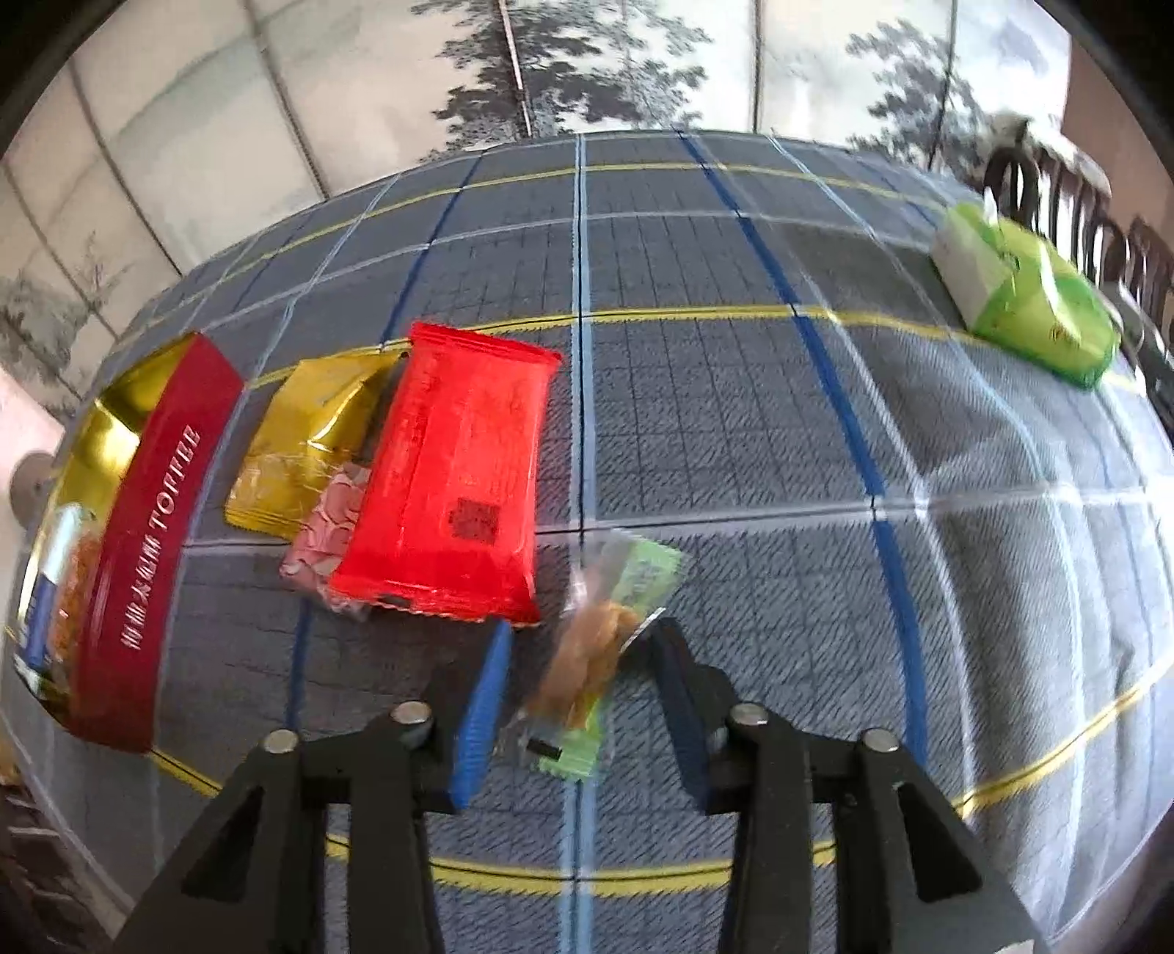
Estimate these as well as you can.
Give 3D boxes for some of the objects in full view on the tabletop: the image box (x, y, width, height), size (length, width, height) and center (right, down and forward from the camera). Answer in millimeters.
1. red snack packet: [329, 322, 232, 303]; [106, 51, 33]; [-40, -6, 145] mm

